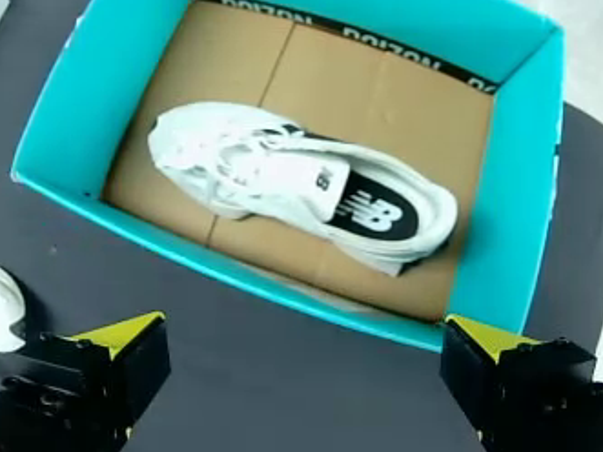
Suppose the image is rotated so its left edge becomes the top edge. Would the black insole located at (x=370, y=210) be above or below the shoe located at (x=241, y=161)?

Below

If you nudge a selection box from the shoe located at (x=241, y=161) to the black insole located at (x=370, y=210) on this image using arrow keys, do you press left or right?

Right

